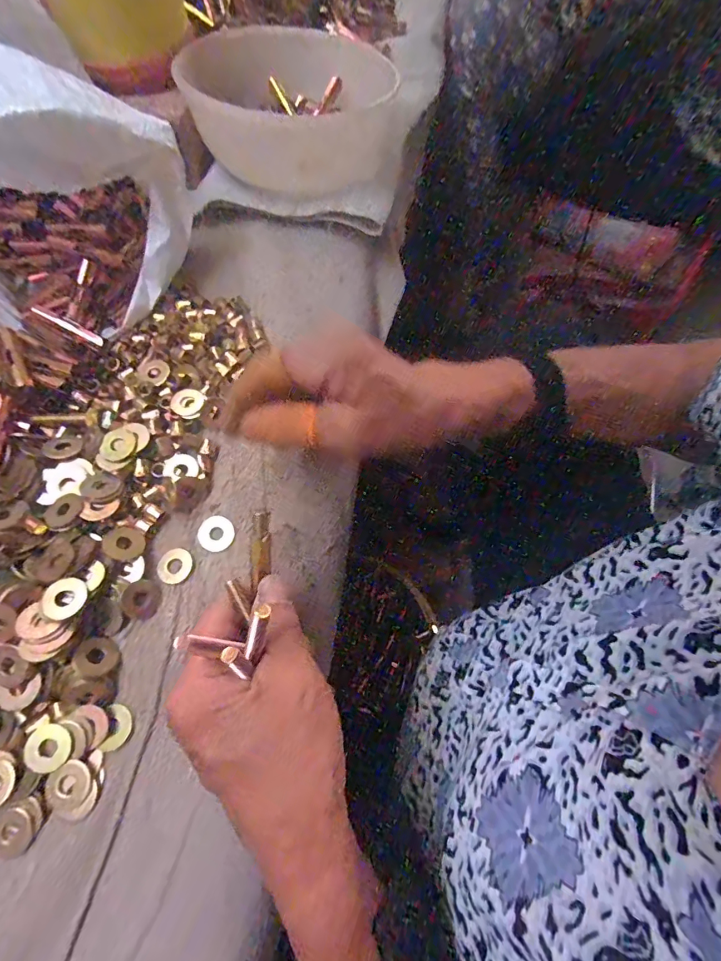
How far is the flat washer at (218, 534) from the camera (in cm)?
26.1
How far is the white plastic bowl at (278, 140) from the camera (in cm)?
34.5
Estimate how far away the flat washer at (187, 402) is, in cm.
28.3
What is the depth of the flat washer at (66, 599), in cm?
22.1
